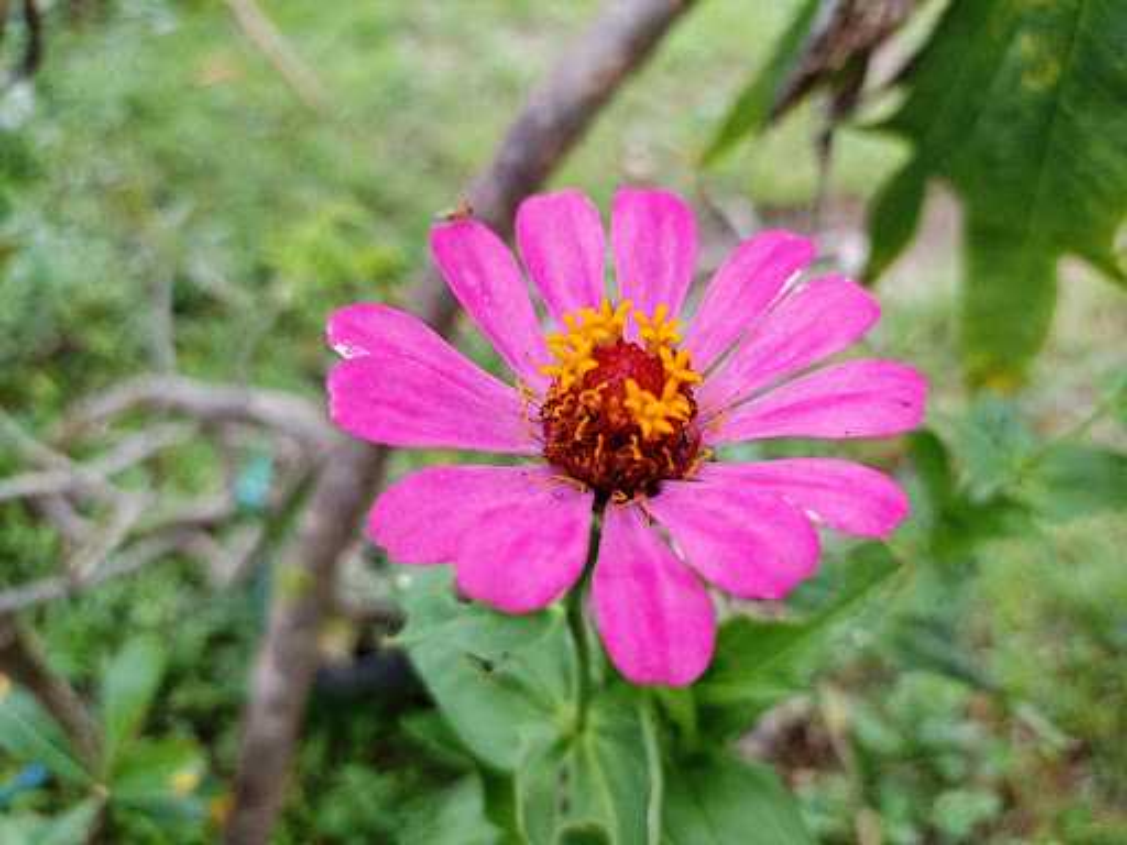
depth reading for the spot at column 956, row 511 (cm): 24.1
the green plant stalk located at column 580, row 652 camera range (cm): 19.9
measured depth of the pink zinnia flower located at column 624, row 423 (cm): 19.1
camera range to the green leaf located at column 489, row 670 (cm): 20.7
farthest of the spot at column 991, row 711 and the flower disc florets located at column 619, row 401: spot at column 991, row 711
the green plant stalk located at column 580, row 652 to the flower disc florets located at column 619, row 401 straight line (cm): 2.8
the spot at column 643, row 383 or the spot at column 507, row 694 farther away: spot at column 507, row 694
